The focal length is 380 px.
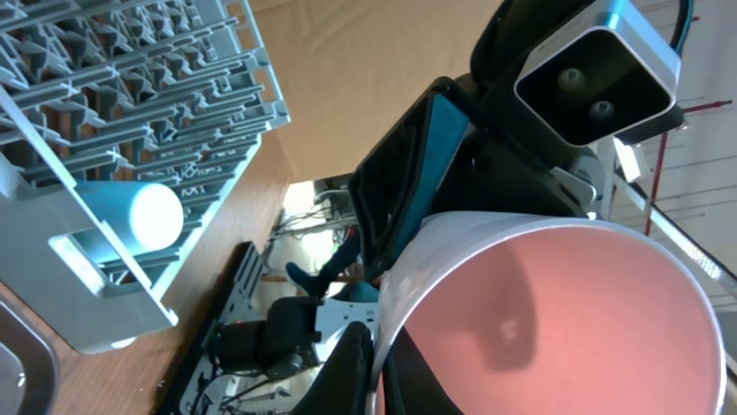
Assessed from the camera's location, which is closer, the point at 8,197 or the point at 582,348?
the point at 582,348

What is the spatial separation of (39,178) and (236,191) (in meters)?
0.421

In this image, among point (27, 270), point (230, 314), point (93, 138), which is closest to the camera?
point (27, 270)

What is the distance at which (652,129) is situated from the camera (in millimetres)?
143

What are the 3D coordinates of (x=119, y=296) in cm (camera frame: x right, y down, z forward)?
(-20.3, 7.1, 29.8)

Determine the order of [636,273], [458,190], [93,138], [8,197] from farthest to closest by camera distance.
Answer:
[93,138]
[8,197]
[458,190]
[636,273]

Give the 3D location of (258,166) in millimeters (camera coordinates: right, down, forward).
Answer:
(-235, -87, 781)

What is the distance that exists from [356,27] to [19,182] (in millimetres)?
698

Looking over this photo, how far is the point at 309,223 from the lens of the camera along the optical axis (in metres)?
3.162

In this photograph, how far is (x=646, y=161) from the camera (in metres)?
3.283

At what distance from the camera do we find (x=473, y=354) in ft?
0.440

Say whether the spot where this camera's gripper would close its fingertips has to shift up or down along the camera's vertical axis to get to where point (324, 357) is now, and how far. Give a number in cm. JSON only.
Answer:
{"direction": "down", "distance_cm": 14.9}

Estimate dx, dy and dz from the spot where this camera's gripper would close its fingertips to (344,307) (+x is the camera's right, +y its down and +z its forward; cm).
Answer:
(-3.2, 9.0, 37.3)

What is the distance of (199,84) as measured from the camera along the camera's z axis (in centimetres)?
47.6

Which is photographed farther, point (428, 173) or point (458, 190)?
point (458, 190)

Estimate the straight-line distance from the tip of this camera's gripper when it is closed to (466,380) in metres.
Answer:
0.057

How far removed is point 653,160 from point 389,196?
402.8cm

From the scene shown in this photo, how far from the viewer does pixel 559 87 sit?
142 millimetres

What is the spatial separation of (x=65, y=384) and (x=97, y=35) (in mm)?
352

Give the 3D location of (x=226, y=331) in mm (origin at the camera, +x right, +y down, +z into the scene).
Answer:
(-191, 162, 492)

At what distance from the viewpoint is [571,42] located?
0.423 ft

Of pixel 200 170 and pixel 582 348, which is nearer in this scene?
pixel 582 348

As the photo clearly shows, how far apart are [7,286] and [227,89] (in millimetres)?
466

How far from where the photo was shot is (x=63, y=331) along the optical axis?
0.318m

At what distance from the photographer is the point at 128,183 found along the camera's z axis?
31.1 centimetres

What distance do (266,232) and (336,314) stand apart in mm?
355

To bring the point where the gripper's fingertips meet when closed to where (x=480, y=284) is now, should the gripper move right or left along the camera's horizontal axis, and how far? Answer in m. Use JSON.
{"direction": "right", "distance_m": 0.039}
